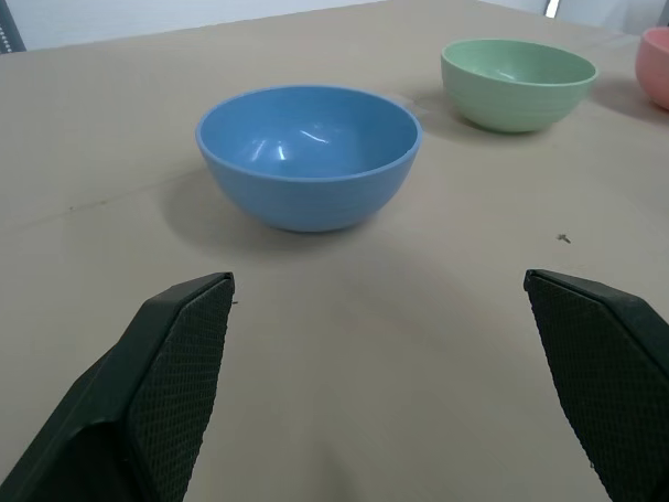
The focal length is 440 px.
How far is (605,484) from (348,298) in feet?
0.508

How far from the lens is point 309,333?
0.202m

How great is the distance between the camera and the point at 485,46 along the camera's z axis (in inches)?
16.73

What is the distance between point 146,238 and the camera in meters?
0.261

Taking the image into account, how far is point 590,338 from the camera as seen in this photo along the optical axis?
0.077m

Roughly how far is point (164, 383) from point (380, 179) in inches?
6.96

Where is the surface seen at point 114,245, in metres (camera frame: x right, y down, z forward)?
(-0.130, -0.003, 0.256)

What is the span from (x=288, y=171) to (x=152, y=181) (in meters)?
0.097

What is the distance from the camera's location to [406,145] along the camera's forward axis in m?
0.262

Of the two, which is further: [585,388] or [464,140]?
[464,140]

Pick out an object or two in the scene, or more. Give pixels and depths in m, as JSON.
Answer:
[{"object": "blue bowl", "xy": [308, 152], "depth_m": 0.316}]

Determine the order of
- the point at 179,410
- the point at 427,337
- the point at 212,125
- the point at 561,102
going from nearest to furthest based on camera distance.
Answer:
the point at 179,410 < the point at 427,337 < the point at 212,125 < the point at 561,102

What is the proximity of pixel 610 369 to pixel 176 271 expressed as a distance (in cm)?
21.2

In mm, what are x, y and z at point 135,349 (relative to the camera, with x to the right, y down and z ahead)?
(-30, 15, 65)

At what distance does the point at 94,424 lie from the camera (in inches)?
2.19

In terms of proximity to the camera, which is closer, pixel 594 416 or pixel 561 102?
pixel 594 416

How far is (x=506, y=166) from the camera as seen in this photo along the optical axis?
336 mm

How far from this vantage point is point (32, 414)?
0.176 m
